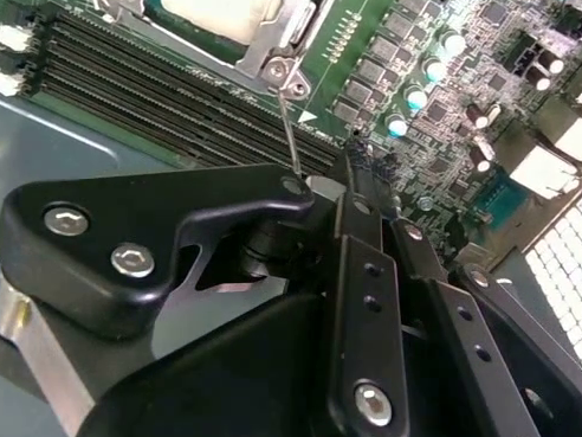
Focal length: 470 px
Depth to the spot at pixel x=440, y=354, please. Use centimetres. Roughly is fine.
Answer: 8 cm
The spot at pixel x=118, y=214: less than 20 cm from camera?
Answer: Yep
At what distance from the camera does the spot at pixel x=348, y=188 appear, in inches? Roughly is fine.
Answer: 5 in
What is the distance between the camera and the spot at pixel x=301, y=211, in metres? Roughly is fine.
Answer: 0.11 m
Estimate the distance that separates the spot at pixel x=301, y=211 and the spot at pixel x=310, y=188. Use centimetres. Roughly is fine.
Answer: 1 cm
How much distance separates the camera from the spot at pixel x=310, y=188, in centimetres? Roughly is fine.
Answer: 12 cm
